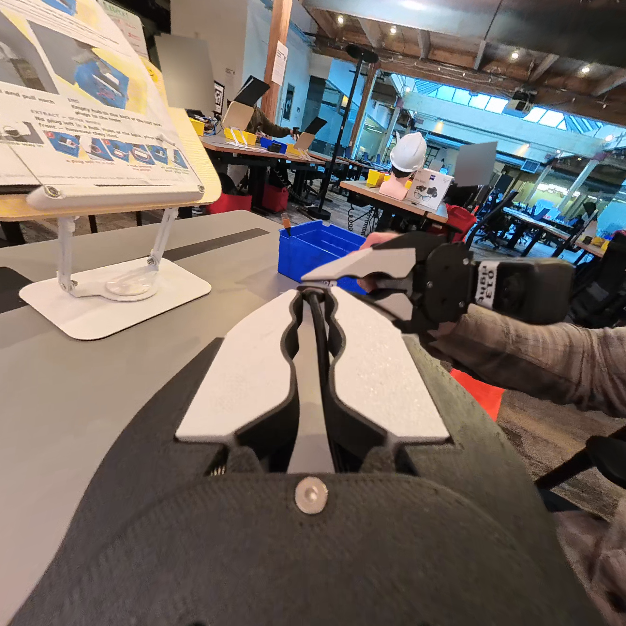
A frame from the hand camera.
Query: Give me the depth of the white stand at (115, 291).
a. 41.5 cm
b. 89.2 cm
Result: a.
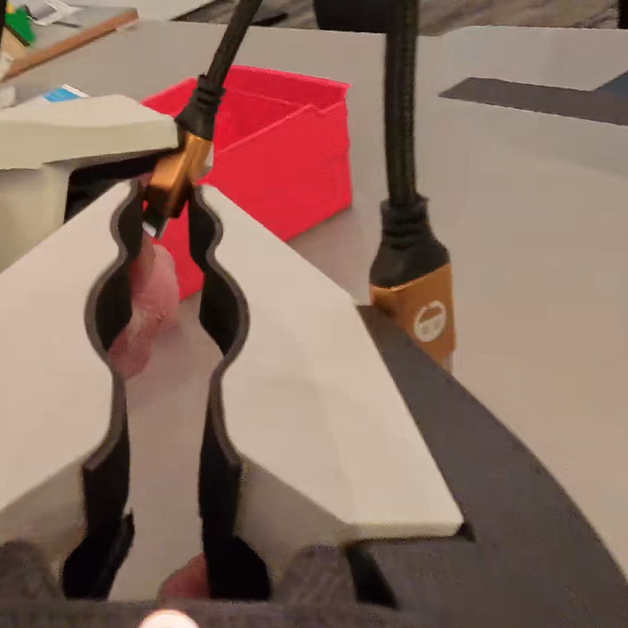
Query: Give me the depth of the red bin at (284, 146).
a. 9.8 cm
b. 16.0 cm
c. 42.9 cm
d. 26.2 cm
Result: c.
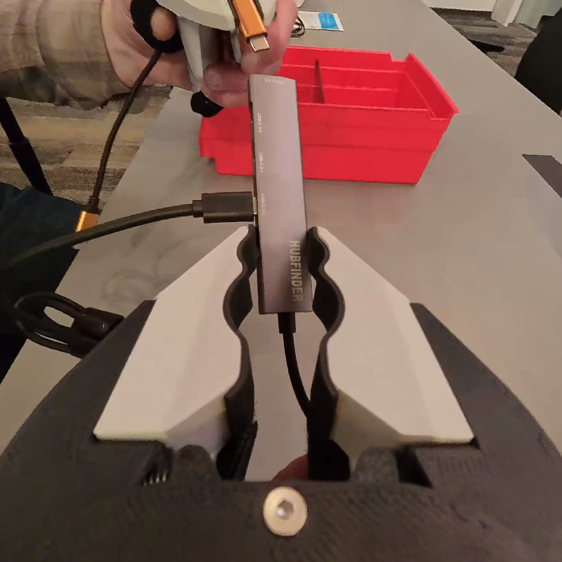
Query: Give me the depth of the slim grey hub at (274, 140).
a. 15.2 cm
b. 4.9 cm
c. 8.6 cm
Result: a.
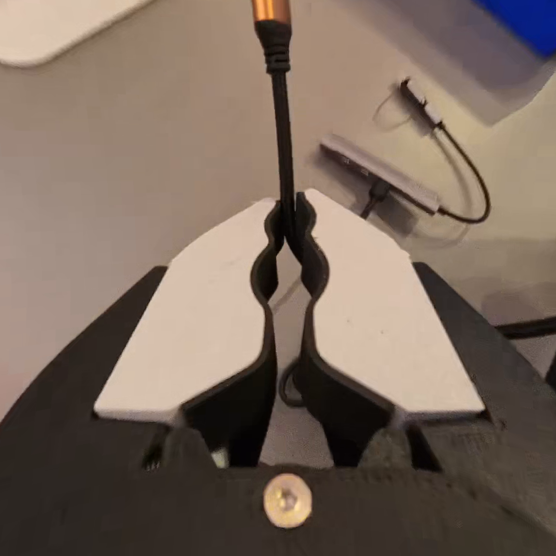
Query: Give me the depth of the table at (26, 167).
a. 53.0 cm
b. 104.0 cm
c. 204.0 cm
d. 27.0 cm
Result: d.
